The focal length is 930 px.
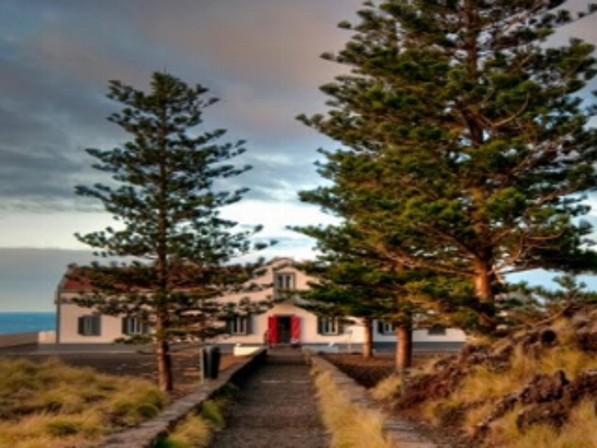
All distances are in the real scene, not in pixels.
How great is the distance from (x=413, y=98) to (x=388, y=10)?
208 cm

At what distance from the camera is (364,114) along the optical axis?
20.1 meters

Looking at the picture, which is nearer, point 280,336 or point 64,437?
point 64,437

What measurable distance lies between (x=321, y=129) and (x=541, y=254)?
780 cm

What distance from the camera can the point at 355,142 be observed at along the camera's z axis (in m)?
22.9

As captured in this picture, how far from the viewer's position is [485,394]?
1058 centimetres

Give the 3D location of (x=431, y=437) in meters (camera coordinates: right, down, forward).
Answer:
(1.31, 2.10, 9.31)

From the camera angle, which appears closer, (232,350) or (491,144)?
(491,144)

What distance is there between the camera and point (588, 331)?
11.1 metres

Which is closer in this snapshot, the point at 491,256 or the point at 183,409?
the point at 183,409

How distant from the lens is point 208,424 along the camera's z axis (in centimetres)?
1195

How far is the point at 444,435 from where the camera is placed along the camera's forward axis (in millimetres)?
9580

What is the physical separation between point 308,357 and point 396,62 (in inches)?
592

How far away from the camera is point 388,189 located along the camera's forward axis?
19073 mm

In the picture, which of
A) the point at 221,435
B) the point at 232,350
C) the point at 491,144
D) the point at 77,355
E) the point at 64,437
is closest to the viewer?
the point at 64,437

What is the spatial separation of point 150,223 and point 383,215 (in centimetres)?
657

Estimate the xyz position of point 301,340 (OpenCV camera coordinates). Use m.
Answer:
(0.12, 5.28, 42.43)

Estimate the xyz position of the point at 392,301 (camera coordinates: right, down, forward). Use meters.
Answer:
(2.22, 1.82, 22.12)

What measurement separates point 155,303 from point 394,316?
5684 mm

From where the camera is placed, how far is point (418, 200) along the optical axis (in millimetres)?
16277

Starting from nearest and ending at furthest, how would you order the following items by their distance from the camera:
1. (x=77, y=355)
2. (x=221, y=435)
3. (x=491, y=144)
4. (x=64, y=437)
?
(x=64, y=437)
(x=221, y=435)
(x=491, y=144)
(x=77, y=355)

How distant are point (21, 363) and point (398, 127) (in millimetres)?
8658

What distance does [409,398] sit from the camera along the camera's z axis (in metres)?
12.6
